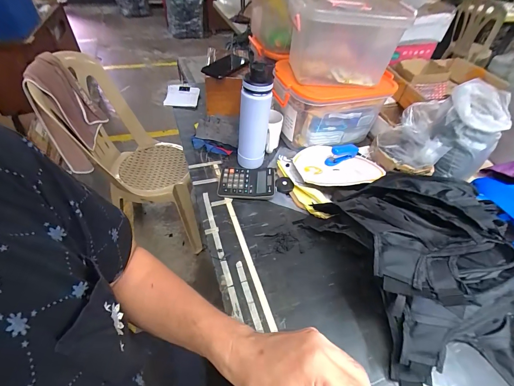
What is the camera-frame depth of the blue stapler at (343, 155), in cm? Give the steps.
Opposite edges: (324, 162), (358, 148)
Actual size parallel to the image plane ≈ 10.5 cm
Size in pixels = √((358 - 324)² + (162 - 148)²) = 37 px
Focal length ≈ 260 px
Distance = focal length × actual size / size in pixels = 260 × 10.5 / 37 = 73.8 cm
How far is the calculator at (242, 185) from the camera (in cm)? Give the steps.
Opposite edges: (218, 183), (275, 183)
Actual size parallel to the image plane ≈ 14.9 cm
Size in pixels = 275 - 218 = 57 px
Distance = focal length × actual size / size in pixels = 260 × 14.9 / 57 = 68.0 cm
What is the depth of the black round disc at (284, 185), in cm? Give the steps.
Opposite edges: (275, 185), (294, 185)
Actual size parallel to the image plane ≈ 5.0 cm
Size in pixels = 294 - 275 = 19 px
Distance = focal length × actual size / size in pixels = 260 × 5.0 / 19 = 68.4 cm
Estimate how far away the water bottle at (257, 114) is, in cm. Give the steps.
Opposite edges: (259, 61), (251, 169)
Actual size parallel to the image plane ≈ 27.5 cm
Size in pixels = √((259 - 251)² + (169 - 61)²) = 108 px
Distance = focal length × actual size / size in pixels = 260 × 27.5 / 108 = 66.2 cm
